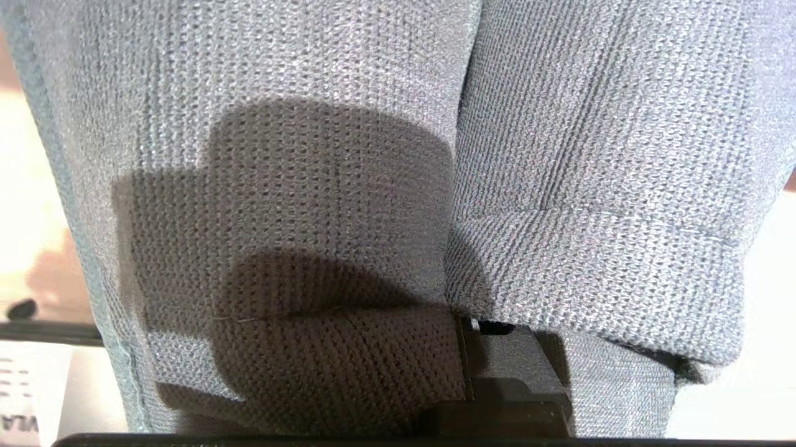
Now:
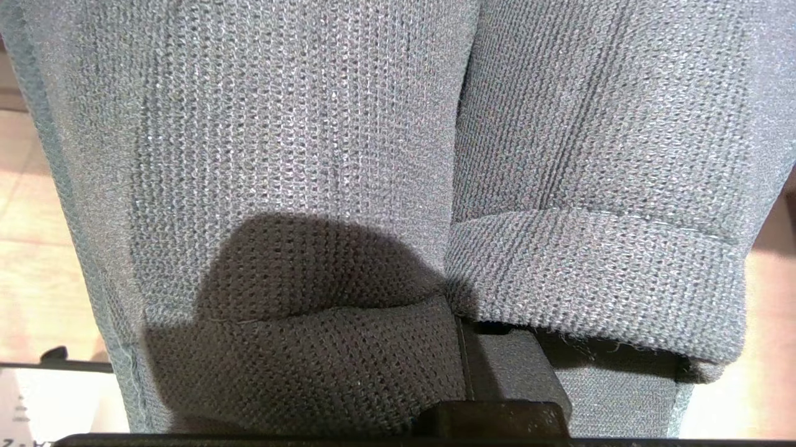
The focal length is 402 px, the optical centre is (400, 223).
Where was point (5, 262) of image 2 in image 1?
out of view
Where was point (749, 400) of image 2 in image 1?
[771, 353]
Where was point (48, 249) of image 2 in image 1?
[7, 176]
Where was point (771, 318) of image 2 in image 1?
out of view
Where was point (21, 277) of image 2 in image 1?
out of view
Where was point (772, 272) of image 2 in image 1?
out of view
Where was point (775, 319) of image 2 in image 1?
out of view
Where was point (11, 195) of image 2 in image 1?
out of view
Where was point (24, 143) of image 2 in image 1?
out of view
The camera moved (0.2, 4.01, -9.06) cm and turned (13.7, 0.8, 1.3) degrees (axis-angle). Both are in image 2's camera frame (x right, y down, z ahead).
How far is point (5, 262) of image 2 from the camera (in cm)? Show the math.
Same point in image 1: out of view, so can't triangulate
Depth by eye ≈ 66.4 cm
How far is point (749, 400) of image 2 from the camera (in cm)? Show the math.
Same point in image 1: (771, 353)
Lens distortion: small
Corrected for the turn = (771, 353) rotated by (-13.7, -0.8, -1.3) degrees = (806, 458)
Shift in y = 458 − 400 = 58 px
Pixels from centre = 458 − 223 = 235 px
Depth = (focal length × move down − pixels from centre × move ahead) / shift = (402 × 4.01 − 235 × (-9.06)) / 58 = (1612.02 − (-2129.1)) / 58 = 3741.12 / 58 = 64.5 cm
